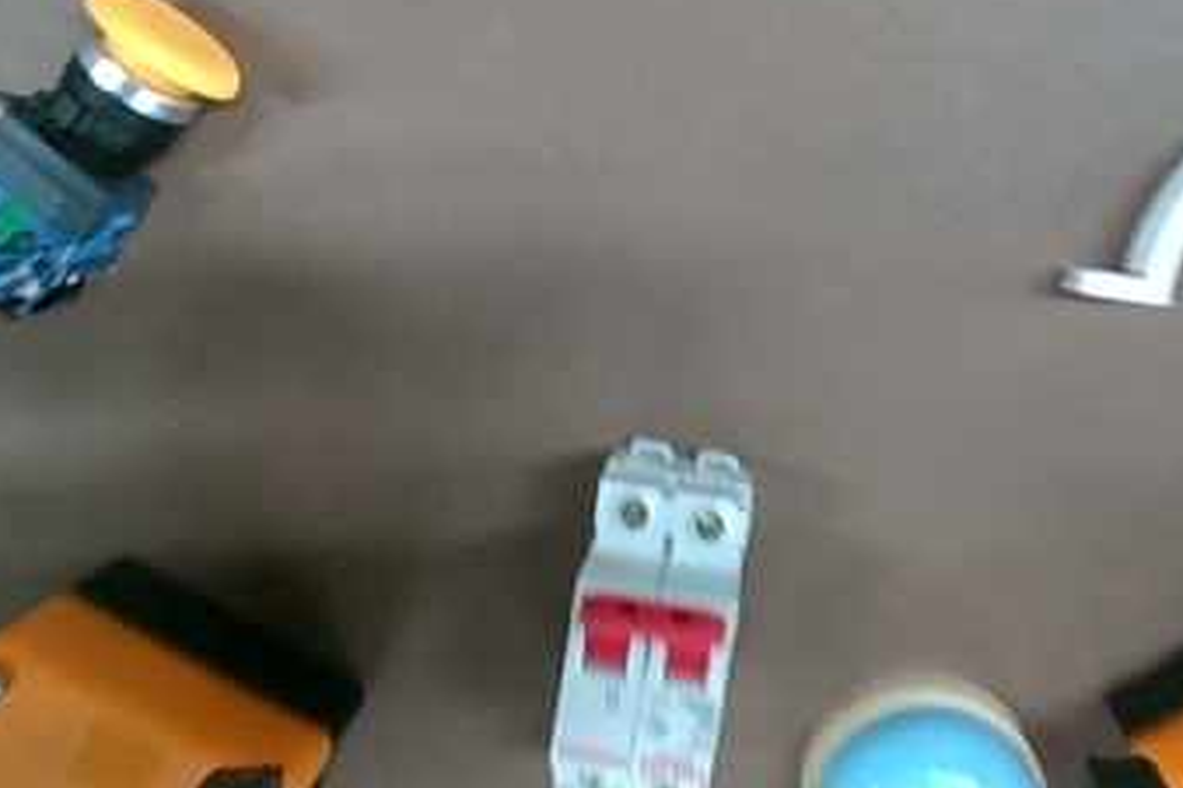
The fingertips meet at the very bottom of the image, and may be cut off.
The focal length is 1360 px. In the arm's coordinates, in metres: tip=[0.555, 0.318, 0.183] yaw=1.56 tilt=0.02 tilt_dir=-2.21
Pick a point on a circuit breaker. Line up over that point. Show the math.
Circuit breaker: pixel (659, 628)
Spot straight below the gripper: (738, 458)
Offset right in the image ≈ -0.015 m
Offset up in the image ≈ -0.023 m
Image right, in the arm's axes = (cos(yaw), sin(yaw)) = (cos(1.56), sin(1.56)) = (0.011, 1.000)
Image up, in the arm's axes = (-sin(yaw), cos(yaw)) = (-1.000, 0.011)
Move = offset right × image right + offset up × image up = -0.015 × (0.011, 1.000) + (-0.023) × (-1.000, 0.011) = (0.023, -0.015) m
Target = tip + move = (0.555, 0.318) + (0.023, -0.015) = (0.578, 0.303) m
Distance to move = √(0.023² + (-0.015)²) = 0.027 m
Already lined up (within 0.02 m)? 0.027 ≥ 0.02, so no
